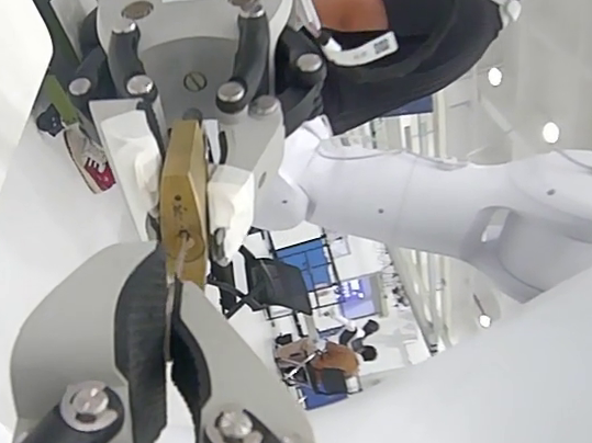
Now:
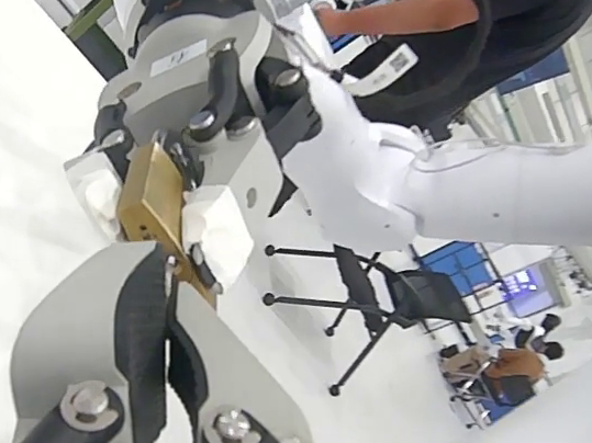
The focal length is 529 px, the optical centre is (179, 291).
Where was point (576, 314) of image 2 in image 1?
[390, 324]
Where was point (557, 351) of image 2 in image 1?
[371, 353]
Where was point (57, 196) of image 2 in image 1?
out of view
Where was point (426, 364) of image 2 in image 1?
[265, 347]
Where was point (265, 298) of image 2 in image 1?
hidden
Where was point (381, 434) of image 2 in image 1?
hidden
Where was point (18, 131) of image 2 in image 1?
out of view
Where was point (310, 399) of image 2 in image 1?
hidden
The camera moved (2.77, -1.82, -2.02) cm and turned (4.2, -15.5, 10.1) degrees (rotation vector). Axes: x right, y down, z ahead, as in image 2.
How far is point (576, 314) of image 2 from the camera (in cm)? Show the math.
Same point in image 1: (390, 324)
Lens distortion: too large to triangulate
Depth ~ 466.3 cm
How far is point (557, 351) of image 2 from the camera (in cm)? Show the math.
Same point in image 1: (371, 353)
Lens distortion: too large to triangulate
Depth ~ 447.7 cm
